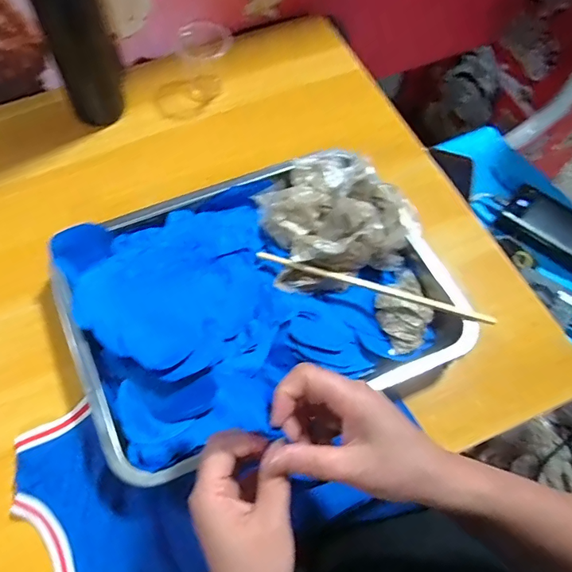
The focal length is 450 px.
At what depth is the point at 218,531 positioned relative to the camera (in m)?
0.259

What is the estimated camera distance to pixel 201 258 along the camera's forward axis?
1.402 feet

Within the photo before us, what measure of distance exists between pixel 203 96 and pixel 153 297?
0.353 meters

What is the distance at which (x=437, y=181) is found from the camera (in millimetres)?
598

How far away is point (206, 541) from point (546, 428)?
0.845m

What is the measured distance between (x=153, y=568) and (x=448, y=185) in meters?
0.529

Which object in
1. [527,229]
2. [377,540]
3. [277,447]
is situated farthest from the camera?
[527,229]

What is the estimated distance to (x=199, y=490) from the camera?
0.270m

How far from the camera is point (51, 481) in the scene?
1.196 feet

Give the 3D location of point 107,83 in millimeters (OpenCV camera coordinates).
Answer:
(-227, -252, 573)

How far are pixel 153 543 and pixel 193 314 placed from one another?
8.00 inches

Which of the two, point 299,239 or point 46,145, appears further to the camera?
point 46,145

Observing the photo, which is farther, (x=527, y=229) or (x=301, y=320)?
(x=527, y=229)

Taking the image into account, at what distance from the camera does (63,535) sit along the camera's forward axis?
0.354 meters

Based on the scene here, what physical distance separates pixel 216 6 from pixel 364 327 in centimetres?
51.3

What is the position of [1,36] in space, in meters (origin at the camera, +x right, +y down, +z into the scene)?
(-0.347, -0.301, 0.545)

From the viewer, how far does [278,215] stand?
467mm

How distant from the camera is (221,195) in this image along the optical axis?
50.4 cm

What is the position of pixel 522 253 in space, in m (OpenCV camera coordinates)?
(0.319, -0.040, 0.672)

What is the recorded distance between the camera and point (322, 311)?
0.449 m

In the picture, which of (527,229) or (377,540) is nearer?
(377,540)

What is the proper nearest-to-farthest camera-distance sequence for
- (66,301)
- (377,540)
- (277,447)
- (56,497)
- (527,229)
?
(277,447) < (56,497) < (66,301) < (377,540) < (527,229)

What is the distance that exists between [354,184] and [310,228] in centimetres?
5.9
